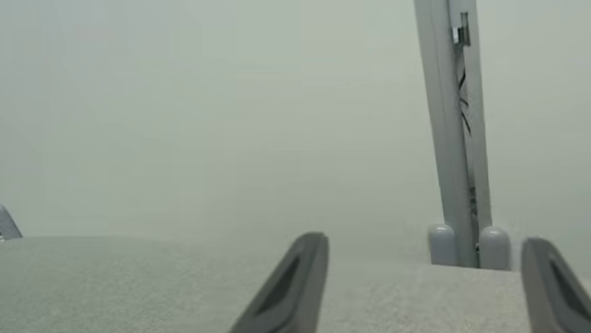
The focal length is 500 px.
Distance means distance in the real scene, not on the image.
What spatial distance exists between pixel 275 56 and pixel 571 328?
0.610m

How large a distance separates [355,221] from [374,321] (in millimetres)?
404

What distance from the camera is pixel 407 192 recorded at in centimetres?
62.8

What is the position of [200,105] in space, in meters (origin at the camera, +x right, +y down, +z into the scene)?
(-0.128, -0.084, 0.764)

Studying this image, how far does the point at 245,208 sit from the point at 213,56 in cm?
22.9

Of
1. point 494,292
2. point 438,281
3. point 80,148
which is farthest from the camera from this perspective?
point 80,148

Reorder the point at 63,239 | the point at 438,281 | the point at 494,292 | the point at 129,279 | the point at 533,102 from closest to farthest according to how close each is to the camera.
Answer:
1. the point at 494,292
2. the point at 438,281
3. the point at 129,279
4. the point at 533,102
5. the point at 63,239

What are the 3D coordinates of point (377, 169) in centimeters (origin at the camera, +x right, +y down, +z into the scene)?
(10.4, 0.2, 63.9)

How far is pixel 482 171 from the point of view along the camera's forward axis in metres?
0.560

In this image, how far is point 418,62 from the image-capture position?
553 millimetres

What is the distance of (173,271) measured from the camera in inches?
17.20

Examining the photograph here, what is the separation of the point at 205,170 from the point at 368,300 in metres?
0.536

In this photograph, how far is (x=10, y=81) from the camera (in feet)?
3.230

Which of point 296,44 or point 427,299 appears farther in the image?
point 296,44

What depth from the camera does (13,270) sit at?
0.526 meters

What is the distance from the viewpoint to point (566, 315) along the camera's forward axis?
74 millimetres

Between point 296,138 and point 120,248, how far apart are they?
0.868 ft

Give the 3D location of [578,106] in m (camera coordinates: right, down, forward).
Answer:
(0.287, -0.067, 0.466)

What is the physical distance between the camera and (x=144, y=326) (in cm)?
35.3

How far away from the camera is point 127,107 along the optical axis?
0.849m

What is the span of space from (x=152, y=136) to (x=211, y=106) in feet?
0.473

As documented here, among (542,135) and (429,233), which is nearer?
(542,135)

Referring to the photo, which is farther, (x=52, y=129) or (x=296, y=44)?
(x=52, y=129)
